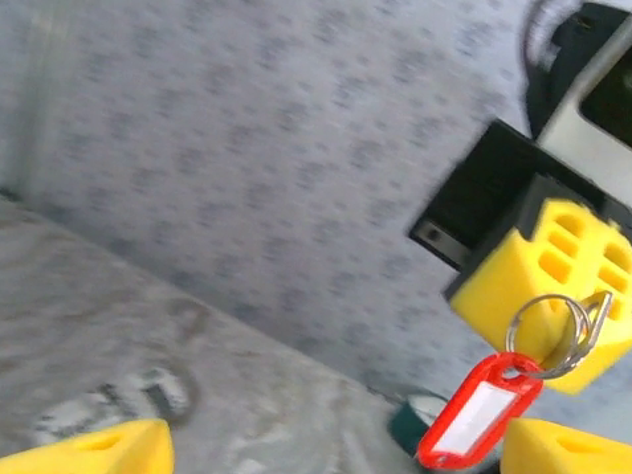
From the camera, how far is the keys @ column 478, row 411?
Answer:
14.2 cm.
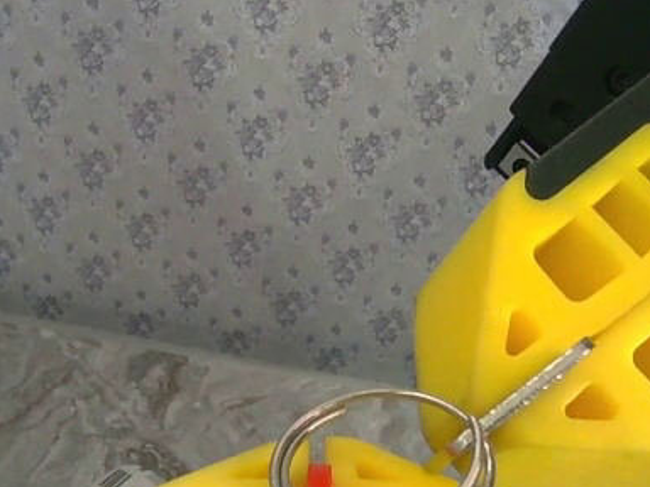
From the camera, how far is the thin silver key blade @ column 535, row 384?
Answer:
8.5 cm.
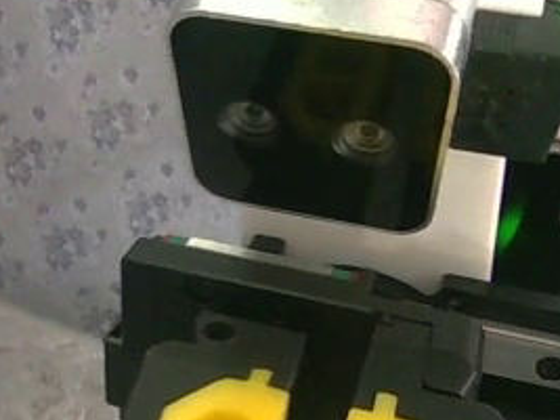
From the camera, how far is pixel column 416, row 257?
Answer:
17.1 cm.
